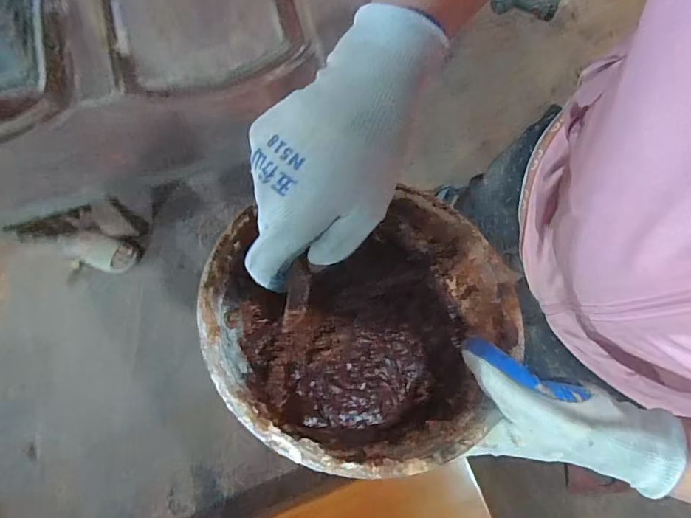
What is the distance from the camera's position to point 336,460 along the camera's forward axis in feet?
0.80

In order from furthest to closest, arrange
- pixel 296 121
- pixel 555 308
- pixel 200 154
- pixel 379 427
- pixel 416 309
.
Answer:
1. pixel 200 154
2. pixel 555 308
3. pixel 416 309
4. pixel 379 427
5. pixel 296 121

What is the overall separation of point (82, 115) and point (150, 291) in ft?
2.60

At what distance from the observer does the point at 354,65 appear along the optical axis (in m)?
0.23

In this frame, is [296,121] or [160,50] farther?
[160,50]

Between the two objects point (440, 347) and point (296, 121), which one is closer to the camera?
point (296, 121)

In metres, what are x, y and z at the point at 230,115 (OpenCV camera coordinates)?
(-0.159, -0.200, 0.628)

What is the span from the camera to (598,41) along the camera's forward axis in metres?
1.41

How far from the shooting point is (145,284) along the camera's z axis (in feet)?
4.43

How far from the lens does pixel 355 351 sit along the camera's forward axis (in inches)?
12.82

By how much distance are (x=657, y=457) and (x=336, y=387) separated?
0.20m

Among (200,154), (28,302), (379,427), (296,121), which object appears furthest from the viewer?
(28,302)

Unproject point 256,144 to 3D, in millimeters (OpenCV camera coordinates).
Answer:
(-50, -65, 254)

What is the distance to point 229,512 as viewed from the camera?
1.21 meters

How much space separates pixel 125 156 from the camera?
615 millimetres

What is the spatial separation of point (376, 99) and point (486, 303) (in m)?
0.18

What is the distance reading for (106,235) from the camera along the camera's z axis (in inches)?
52.90

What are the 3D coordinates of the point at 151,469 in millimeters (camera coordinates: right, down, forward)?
(-533, 582, 1253)

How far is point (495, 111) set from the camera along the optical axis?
1.47 m

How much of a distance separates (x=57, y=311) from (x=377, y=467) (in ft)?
4.73

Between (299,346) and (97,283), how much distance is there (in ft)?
4.09

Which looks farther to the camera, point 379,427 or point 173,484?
point 173,484

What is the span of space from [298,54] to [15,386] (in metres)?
1.30
